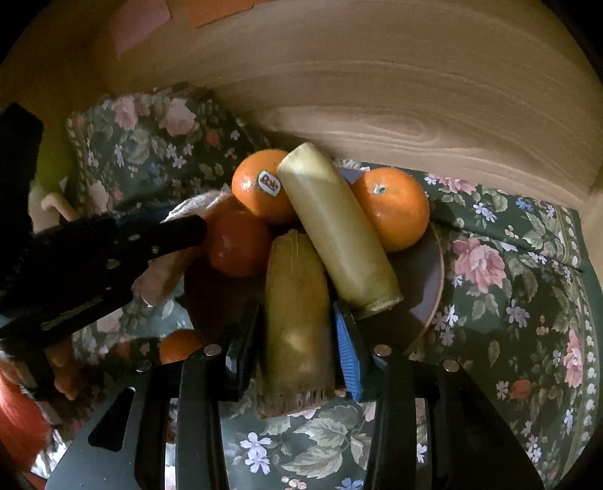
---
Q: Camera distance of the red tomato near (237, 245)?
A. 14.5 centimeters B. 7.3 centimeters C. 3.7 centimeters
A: A
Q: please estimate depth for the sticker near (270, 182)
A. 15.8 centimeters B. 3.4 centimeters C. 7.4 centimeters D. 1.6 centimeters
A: A
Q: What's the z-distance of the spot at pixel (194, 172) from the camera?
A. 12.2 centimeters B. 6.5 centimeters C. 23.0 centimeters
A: C
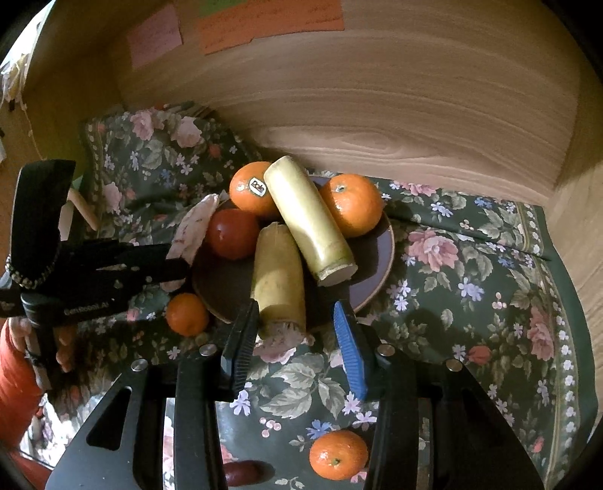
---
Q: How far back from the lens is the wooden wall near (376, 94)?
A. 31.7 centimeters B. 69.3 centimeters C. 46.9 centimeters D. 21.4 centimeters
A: D
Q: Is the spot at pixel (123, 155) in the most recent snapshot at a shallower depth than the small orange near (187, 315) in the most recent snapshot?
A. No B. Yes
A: A
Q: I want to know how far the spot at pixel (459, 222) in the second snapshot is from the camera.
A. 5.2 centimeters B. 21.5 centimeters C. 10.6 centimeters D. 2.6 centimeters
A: B
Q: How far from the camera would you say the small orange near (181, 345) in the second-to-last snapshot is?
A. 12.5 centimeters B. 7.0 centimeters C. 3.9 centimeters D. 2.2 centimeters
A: A
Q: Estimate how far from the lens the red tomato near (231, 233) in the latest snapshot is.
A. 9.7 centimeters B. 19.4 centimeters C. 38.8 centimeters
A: B
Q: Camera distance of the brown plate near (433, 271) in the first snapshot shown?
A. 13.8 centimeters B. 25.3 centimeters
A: A
